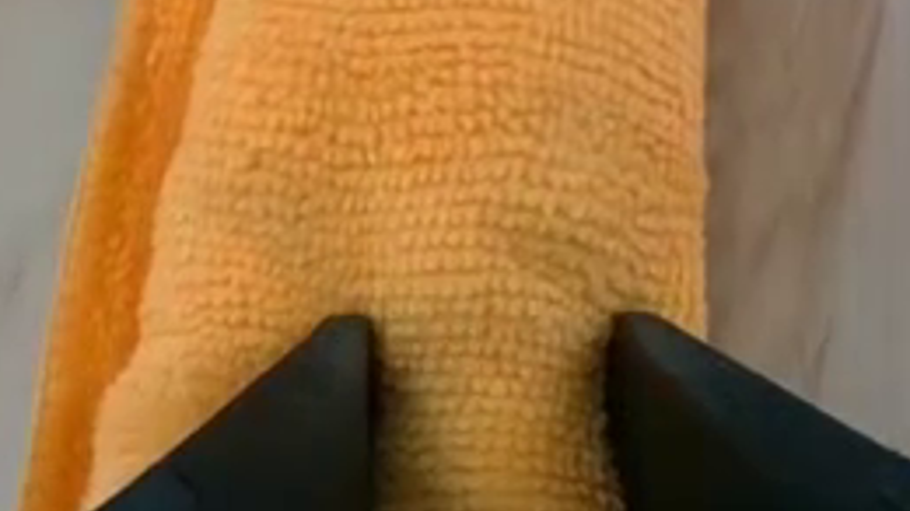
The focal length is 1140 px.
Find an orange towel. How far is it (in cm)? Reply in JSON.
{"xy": [393, 148], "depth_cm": 10.8}
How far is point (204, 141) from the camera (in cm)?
11.4
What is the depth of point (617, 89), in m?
0.110
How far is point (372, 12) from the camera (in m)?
0.113
